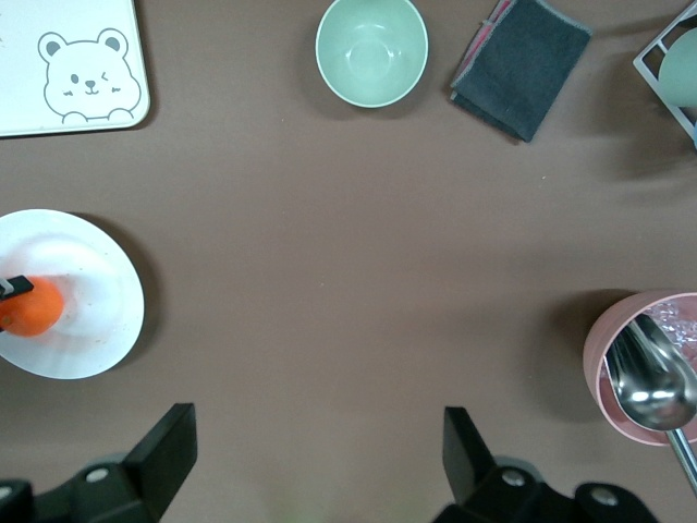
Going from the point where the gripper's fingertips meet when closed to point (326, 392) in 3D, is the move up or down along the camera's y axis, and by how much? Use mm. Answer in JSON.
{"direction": "down", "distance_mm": 124}

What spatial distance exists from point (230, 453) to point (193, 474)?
2.70 inches

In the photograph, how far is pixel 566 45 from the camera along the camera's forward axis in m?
0.484

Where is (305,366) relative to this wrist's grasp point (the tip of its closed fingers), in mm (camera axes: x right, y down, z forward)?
(-53, 85, 425)

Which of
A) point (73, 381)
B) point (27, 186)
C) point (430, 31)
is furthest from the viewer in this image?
point (73, 381)

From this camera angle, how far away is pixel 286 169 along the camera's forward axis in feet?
1.733

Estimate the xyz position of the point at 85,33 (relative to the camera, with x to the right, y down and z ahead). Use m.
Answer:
(-0.311, -0.269, 0.488)

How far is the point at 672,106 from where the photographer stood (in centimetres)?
51.0

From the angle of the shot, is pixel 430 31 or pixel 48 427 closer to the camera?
pixel 430 31

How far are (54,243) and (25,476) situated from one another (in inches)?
14.61

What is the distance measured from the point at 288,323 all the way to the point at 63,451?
1.299ft

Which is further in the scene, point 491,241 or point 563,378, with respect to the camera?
point 563,378

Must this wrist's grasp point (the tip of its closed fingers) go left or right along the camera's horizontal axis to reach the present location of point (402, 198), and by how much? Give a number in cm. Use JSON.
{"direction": "right", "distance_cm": 7.6}

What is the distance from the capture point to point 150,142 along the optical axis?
51.9 centimetres

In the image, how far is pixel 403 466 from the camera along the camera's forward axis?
626 millimetres

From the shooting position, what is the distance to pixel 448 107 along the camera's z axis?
1.683 ft

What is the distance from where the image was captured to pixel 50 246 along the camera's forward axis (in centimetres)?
54.1

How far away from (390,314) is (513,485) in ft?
1.550

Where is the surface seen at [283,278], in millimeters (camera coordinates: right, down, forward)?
(-90, 20, 560)

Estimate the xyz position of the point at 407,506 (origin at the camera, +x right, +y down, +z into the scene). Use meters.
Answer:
(0.087, 0.373, 0.642)

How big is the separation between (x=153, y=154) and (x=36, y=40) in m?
0.176

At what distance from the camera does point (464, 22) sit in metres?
0.492

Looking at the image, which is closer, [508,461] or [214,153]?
[214,153]

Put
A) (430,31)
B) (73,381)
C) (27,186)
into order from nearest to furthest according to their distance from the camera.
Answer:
(430,31) < (27,186) < (73,381)

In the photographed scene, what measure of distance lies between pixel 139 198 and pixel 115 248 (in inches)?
2.75

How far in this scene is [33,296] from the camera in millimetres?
525

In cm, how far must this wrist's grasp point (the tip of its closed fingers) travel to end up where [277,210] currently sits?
40.6
